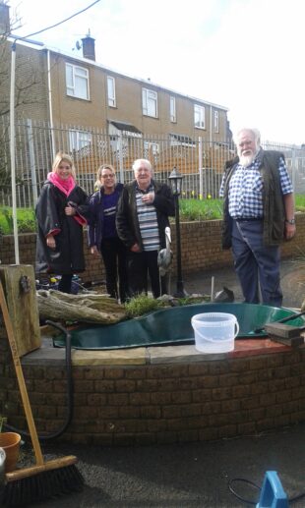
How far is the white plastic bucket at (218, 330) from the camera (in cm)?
287.1
